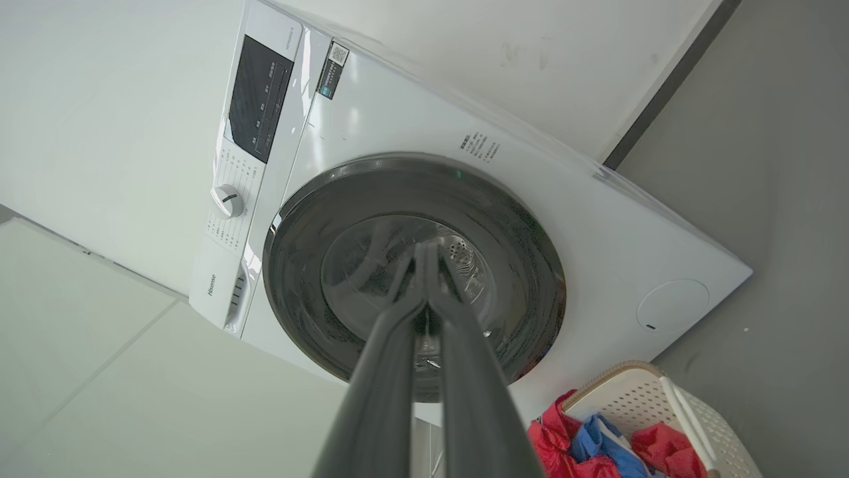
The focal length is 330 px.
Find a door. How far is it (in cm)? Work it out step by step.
Pixel: (524, 265)
Opposite edges: (264, 267), (562, 267)
Span in pixels = 562 - 264 = 298 px
True span: about 45.6 cm
Depth = focal length * true span / span in pixels = 330 * 45.6 / 298 = 50.5 cm
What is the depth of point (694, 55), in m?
0.84
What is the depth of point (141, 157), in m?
1.14
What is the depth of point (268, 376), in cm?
129.6
